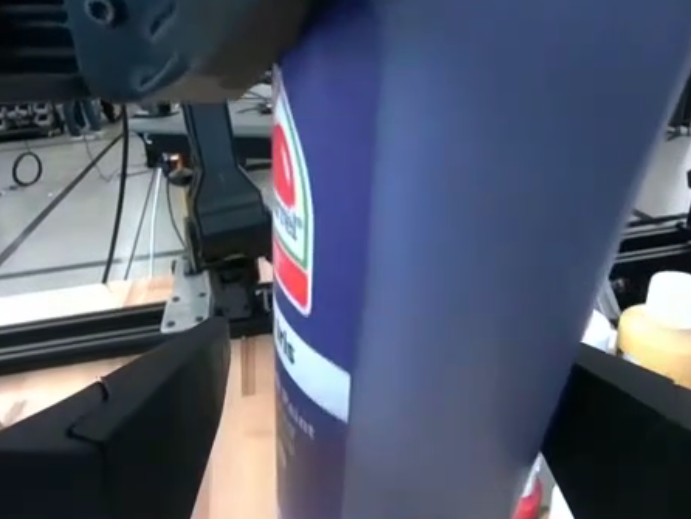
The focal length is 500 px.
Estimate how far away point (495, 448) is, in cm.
7.3
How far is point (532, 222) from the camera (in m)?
0.054
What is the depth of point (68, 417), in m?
0.064
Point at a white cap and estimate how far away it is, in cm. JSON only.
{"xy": [677, 299], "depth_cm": 26.7}
